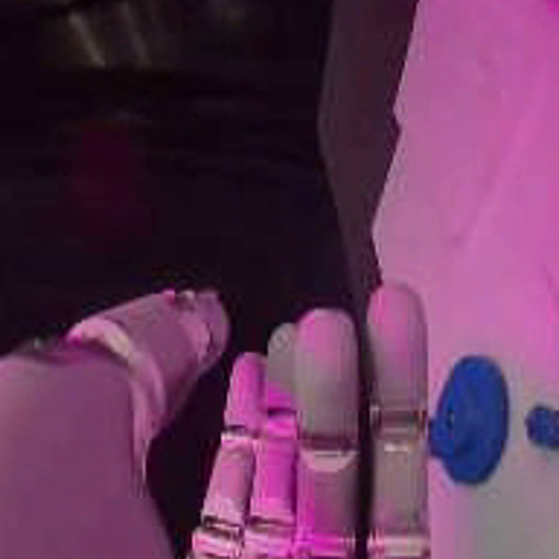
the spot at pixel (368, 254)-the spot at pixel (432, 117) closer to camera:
the spot at pixel (432, 117)
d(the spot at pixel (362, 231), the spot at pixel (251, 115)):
84.1 cm
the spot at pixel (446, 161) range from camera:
28.9 cm
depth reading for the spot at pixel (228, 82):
118.5 cm
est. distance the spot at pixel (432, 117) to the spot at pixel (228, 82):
98.2 cm
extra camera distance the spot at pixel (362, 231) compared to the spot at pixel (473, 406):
26.1 cm
